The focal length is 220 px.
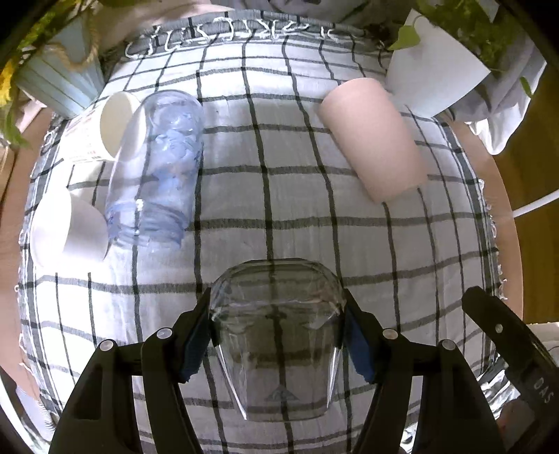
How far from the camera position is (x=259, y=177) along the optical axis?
0.600ft

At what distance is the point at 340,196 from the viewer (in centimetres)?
18.8

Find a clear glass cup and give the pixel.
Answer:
(278,335)

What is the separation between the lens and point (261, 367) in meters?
0.080

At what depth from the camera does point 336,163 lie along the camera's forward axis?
19.5cm

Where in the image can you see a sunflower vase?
(59, 84)

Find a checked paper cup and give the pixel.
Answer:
[105, 129]

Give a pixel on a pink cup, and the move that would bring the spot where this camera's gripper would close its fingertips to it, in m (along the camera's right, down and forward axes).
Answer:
(374, 140), offset (0.079, -0.113, 0.018)

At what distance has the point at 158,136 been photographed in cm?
11.3

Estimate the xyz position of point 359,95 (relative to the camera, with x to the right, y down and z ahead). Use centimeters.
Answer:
(7.0, -11.9, 14.3)

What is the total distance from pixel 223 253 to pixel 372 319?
0.121 m

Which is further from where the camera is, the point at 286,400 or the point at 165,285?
the point at 165,285

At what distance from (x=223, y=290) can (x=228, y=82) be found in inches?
9.67

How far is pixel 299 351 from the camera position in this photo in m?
0.082

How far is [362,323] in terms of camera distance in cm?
7.7

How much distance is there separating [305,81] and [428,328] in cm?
32.3

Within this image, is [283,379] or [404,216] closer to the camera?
[283,379]

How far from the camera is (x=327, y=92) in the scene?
22.1cm

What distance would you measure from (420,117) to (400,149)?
0.638 feet

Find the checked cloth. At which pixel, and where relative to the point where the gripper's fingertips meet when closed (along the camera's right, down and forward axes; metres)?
[280,210], offset (0.003, -0.057, 0.048)

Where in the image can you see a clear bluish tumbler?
(157, 171)

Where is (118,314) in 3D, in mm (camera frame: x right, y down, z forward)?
(-139, 68, 142)

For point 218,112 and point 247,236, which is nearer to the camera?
point 247,236
